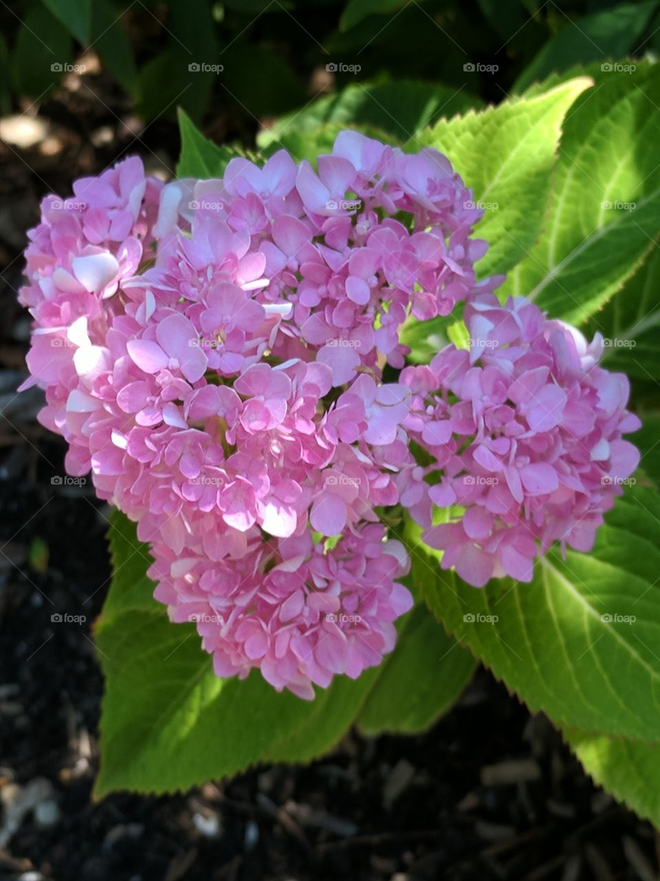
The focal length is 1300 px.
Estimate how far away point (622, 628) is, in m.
0.423
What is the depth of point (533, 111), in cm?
41.1
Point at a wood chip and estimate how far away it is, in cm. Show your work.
Pixel: (511, 771)
Endpoints: (480, 776), (540, 768)
Apparent span = √((540 - 480)² + (776 - 768)²) = 61 px
True span ≈ 2.7 cm
Distance = focal length × true span / apparent span = 1300 × 2.7 / 61 = 57.5 cm
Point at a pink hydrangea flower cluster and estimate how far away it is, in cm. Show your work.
Pixel: (306, 400)
Endpoints: (29, 250), (588, 541)
Apparent span = √((588 - 29)² + (541 - 250)²) = 630 px
True span ≈ 17.4 cm
Distance = focal length × true span / apparent span = 1300 × 17.4 / 630 = 35.9 cm
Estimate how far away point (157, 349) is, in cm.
34.0
